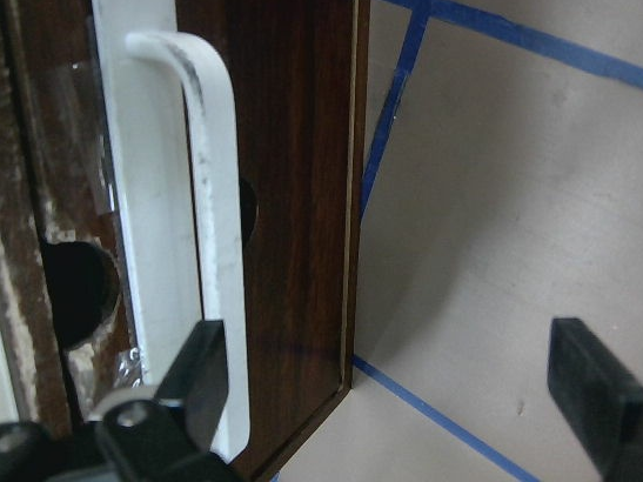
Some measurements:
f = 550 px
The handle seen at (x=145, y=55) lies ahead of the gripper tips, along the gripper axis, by 0.021 metres.
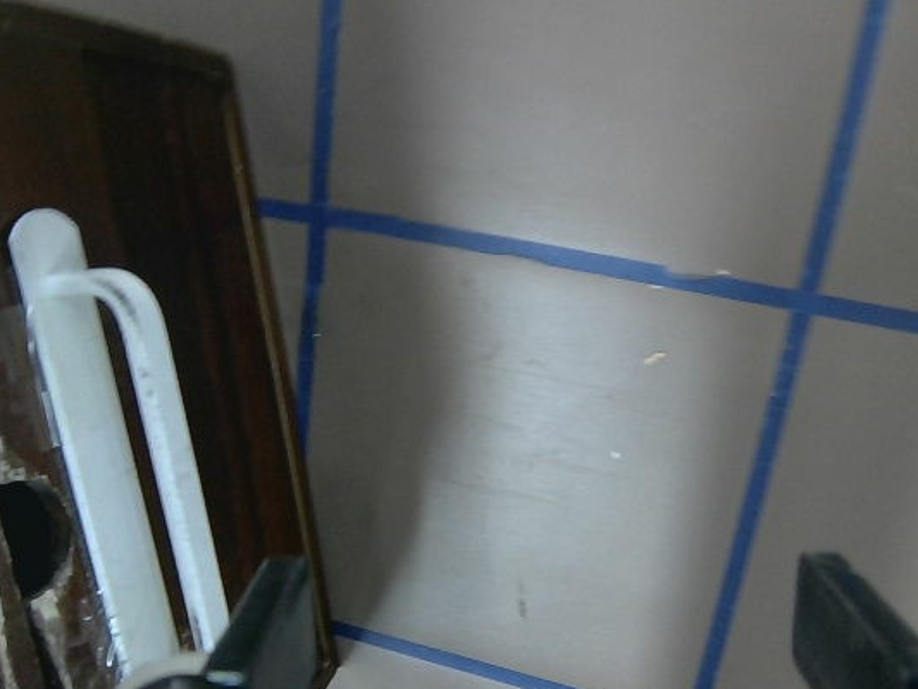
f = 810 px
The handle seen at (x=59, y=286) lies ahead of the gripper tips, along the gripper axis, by 0.108 metres.
